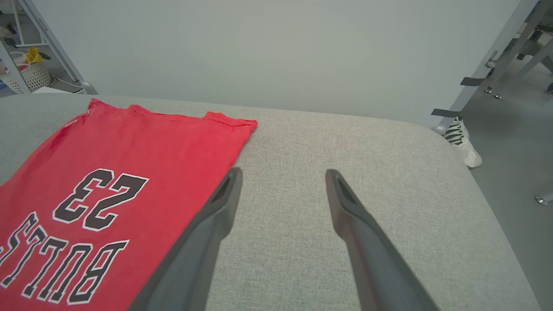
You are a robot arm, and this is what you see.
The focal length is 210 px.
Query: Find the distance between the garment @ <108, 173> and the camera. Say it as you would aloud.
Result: Three hundred millimetres
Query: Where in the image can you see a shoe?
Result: <465, 142>
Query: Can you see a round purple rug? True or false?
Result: False
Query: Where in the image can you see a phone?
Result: Not in the image
